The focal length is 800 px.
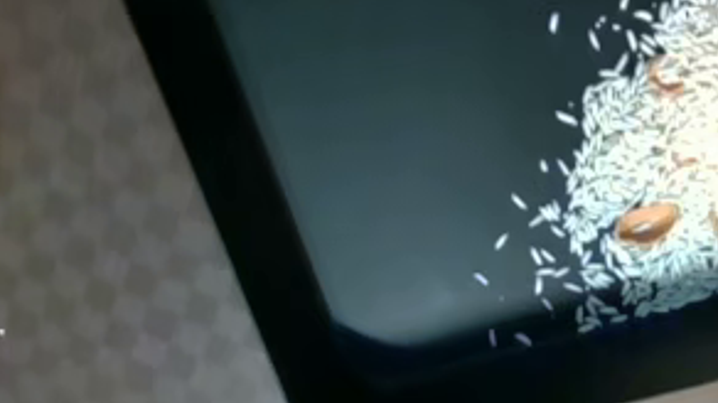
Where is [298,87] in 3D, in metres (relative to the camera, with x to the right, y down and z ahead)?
(-0.020, -0.039, 0.275)

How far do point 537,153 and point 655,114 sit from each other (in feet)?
0.13

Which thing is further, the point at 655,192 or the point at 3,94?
the point at 3,94

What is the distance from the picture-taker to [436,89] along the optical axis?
267 mm

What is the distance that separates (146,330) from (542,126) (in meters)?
0.17

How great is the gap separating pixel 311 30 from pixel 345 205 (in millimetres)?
60

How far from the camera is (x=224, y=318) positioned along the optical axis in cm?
30.1

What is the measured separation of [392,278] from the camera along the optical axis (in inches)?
11.23

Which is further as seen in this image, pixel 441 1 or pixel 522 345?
pixel 522 345

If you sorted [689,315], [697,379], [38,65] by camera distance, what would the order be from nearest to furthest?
1. [697,379]
2. [689,315]
3. [38,65]

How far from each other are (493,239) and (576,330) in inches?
1.76

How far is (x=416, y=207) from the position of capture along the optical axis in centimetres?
27.7

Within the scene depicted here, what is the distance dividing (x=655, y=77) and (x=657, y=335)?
0.09 metres

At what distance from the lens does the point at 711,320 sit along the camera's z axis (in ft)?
0.85

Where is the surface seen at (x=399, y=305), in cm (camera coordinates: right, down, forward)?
(1.5, 3.8, 28.7)

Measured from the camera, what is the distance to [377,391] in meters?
0.29

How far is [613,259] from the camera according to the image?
0.877 ft

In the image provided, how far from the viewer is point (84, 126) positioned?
0.29 m

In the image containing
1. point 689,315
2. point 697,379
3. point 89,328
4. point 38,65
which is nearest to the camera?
point 697,379

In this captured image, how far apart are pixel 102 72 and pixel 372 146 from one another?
0.10 metres

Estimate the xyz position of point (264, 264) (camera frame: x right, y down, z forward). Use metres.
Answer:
(-0.031, 0.021, 0.276)

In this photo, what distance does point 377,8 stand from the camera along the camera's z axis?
264 millimetres

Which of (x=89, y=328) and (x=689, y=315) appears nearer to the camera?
(x=689, y=315)
